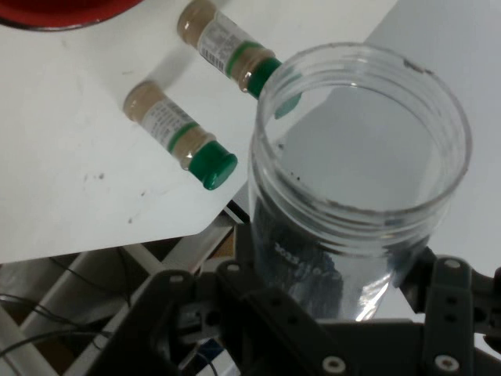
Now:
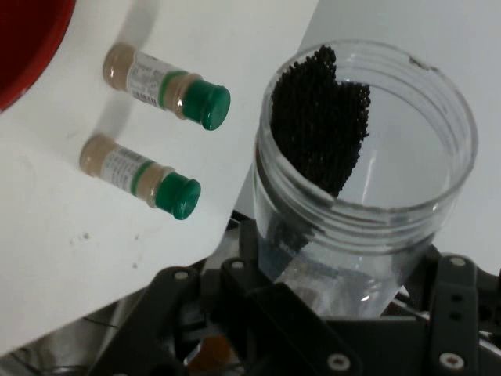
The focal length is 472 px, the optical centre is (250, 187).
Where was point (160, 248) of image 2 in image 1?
[158, 212]
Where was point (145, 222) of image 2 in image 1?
[156, 182]
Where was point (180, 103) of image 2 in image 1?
[248, 76]
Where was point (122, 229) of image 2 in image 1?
[134, 182]
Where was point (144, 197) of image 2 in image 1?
[179, 156]
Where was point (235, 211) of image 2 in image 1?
[232, 201]
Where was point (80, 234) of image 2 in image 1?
[96, 173]
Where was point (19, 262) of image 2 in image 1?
[34, 181]
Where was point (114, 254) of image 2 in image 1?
[118, 204]
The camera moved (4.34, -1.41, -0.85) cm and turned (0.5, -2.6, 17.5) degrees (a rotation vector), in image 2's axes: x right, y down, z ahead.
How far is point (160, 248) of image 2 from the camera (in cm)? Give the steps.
In image 1: (158, 212)
Lens distortion: small
With the camera's turn undone = (158, 212) rotated by (-0.5, 2.6, -17.5) degrees = (192, 239)
Parallax in x = 192 - 160 = 32 px
Pixels from centre = 192 - 250 = -58 px
Depth = (focal length × move right - pixels from centre × move ahead) / parallax = (472 × 4.34 - (-58) × (-0.85)) / 32 = (2048.48 - 49.3) / 32 = 1999.18 / 32 = 62.5 cm
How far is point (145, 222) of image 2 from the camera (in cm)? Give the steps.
In image 1: (156, 182)
Lens distortion: small
With the camera's turn undone = (156, 182) rotated by (-0.5, 2.6, -17.5) degrees = (181, 211)
Parallax in x = 181 - 145 = 36 px
Pixels from centre = 181 - 250 = -69 px
Depth = (focal length × move right - pixels from centre × move ahead) / parallax = (472 × 4.34 - (-69) × (-0.85)) / 36 = (2048.48 - 58.65) / 36 = 1989.83 / 36 = 55.3 cm
